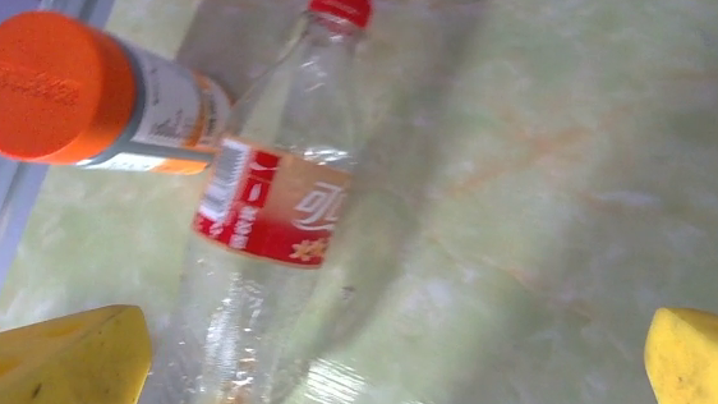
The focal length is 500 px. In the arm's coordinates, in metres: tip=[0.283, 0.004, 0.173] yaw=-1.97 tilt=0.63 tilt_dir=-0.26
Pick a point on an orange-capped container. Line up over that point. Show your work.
Orange-capped container: at (72, 95)
Spot straight below the gripper: (427, 239)
Offset right in the picture ≈ -0.113 m
Offset up in the picture ≈ 0.052 m
Picture right, in the arm's axes = (cos(yaw), sin(yaw)) = (cos(-1.97), sin(-1.97)) = (-0.389, -0.921)
Picture up, in the arm's axes = (-sin(yaw), cos(yaw)) = (0.921, -0.389)
Move = offset right * picture right + offset up * picture up = -0.113 * (-0.389, -0.921) + 0.052 * (0.921, -0.389) = (0.092, 0.084) m
Goal = tip + move = (0.283, 0.004) + (0.092, 0.084) = (0.375, 0.088) m
Distance to move = sqrt(0.092^2 + 0.084^2) = 0.125 m
Lined up already (within 0.02 m)? 0.125 >= 0.02, so no
